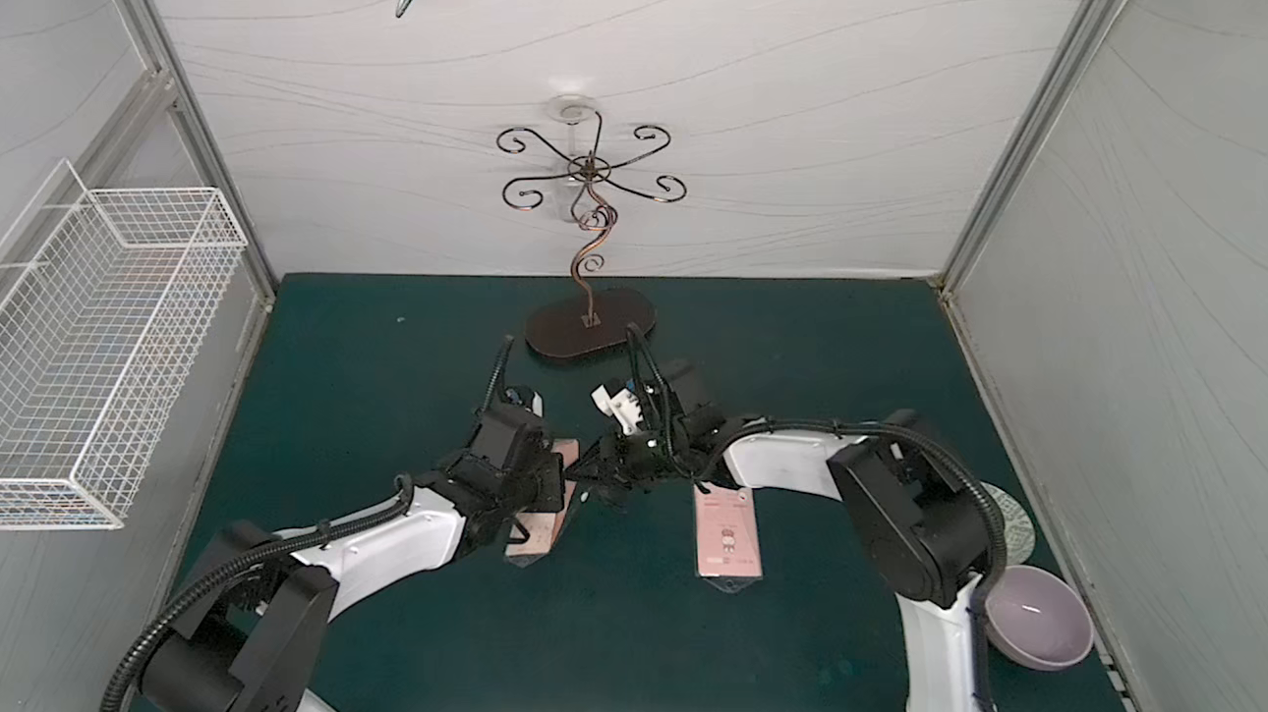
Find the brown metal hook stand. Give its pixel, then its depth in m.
(580, 327), 1.159 m
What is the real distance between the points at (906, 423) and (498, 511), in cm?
37.3
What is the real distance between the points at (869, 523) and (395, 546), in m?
0.369
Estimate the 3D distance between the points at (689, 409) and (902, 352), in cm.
52.2
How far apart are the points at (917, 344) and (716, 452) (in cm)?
59.7
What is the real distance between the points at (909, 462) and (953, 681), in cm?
18.8
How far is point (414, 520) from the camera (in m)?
0.595
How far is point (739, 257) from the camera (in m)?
1.226
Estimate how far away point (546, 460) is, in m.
0.827
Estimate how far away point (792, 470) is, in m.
0.658
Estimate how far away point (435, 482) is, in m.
0.675
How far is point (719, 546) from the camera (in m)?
0.929
